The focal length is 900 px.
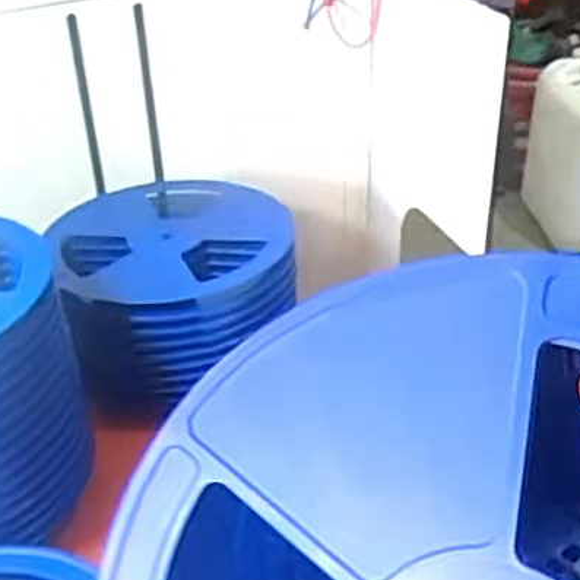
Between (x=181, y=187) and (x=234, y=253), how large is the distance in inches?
7.41

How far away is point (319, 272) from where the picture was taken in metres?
1.653

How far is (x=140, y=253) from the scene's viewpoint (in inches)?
44.69

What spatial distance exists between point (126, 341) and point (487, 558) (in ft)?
2.477

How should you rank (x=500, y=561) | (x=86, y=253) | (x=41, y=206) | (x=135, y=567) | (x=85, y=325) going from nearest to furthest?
(x=500, y=561)
(x=135, y=567)
(x=85, y=325)
(x=86, y=253)
(x=41, y=206)

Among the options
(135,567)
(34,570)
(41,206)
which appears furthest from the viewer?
(41,206)

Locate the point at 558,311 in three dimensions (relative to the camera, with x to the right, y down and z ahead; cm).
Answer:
(9.9, 0.9, 34.0)

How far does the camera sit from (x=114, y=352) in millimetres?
1048

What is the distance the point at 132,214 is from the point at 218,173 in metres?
0.265

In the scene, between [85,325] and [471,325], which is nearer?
[471,325]

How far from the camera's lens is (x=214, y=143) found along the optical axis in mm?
1420

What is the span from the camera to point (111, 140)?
1332mm

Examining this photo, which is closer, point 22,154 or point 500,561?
point 500,561

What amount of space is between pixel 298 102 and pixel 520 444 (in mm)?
1123

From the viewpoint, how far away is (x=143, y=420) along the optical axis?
1.107 metres

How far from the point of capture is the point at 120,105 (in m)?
1.313

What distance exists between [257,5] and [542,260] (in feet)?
3.378

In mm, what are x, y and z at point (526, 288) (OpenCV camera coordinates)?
(89, 0, 346)

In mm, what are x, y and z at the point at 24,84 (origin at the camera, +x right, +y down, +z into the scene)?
(-358, -276, 1222)

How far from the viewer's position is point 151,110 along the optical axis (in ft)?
4.408

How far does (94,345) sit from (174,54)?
1.577 ft

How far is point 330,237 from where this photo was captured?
62.54 inches

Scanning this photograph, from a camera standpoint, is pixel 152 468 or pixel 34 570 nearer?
pixel 152 468
